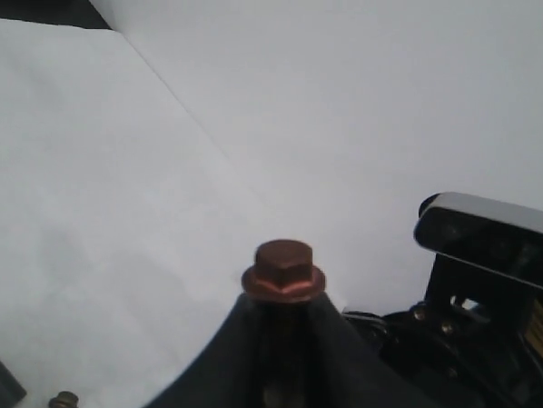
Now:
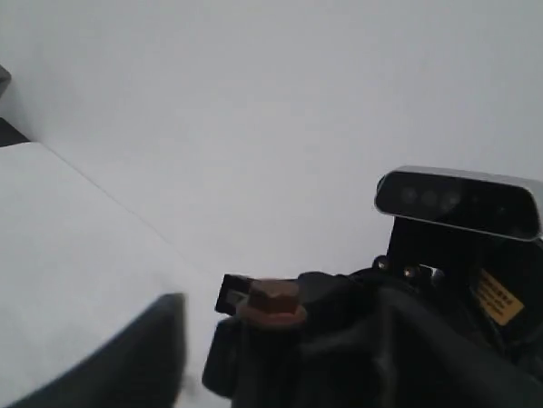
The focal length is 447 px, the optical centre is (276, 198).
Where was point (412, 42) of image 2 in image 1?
out of view
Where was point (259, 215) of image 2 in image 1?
[328, 149]
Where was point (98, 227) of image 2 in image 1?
[166, 129]
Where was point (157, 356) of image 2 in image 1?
on the gripper
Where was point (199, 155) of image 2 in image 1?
[279, 75]
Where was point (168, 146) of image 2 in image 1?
[249, 59]
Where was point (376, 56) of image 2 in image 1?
out of view
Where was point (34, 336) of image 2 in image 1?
[101, 217]
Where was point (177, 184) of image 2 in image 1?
[250, 101]
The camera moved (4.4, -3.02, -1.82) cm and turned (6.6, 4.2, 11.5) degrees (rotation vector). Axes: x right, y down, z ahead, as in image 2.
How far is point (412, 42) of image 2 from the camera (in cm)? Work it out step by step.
Same point in image 1: out of view, so can't triangulate
Depth by eye ≈ 54.4 cm
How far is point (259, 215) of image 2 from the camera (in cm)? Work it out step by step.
Same point in image 1: (328, 149)
Lens distortion: small
With the camera's turn undone = (328, 149) rotated by (-6.6, -4.2, -11.5) degrees = (289, 194)
Parallax in x = 289 - 259 = 30 px
Pixels from centre = 289 - 276 = 13 px
Depth = (focal length × move right - pixels from centre × move ahead) / parallax = (447 × 4.4 - 13 × (-1.82)) / 30 = (1966.8 - (-23.66)) / 30 = 1990.46 / 30 = 66.3 cm
